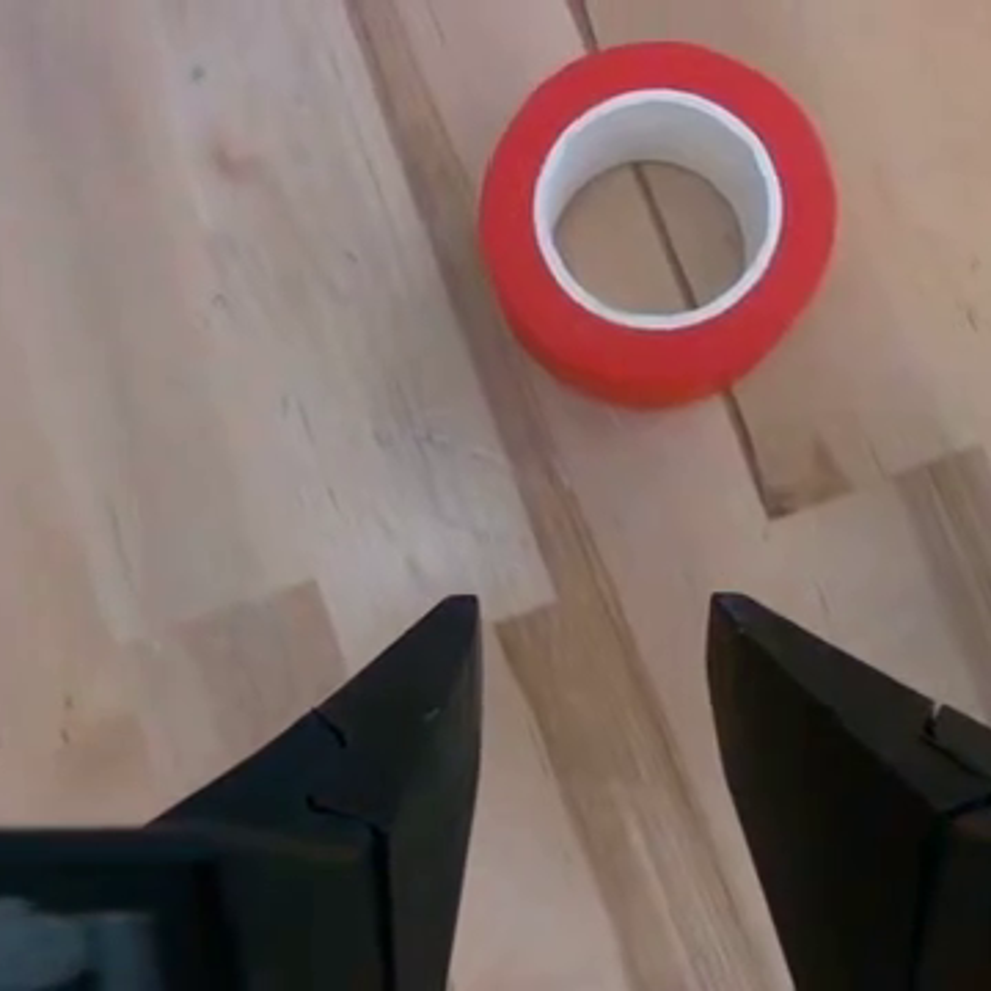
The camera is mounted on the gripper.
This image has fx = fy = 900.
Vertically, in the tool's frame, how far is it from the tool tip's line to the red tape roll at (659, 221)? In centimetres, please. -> 4.4 cm up.
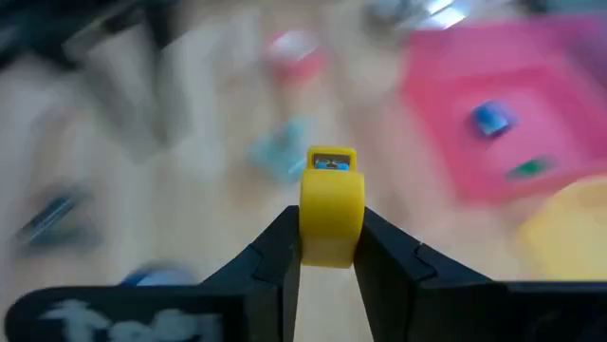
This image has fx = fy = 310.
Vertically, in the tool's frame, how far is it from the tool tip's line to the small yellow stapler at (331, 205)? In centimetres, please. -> 1.7 cm up.
